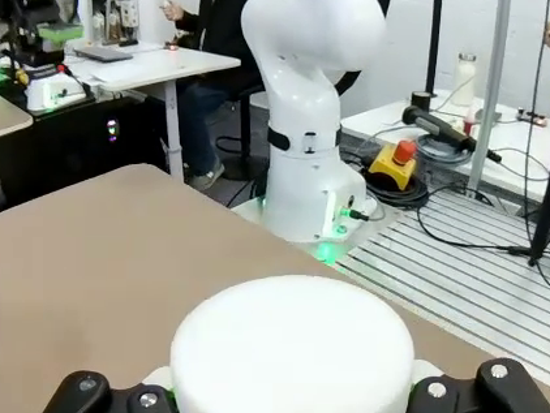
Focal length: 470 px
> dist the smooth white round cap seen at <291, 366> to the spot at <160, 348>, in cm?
32.6 centimetres
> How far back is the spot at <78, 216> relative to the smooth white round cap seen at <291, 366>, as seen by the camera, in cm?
49.9 centimetres
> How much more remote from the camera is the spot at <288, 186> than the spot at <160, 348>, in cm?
34.7 centimetres
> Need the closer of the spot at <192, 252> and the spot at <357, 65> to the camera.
The spot at <192, 252>
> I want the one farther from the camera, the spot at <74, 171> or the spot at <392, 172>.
The spot at <74, 171>
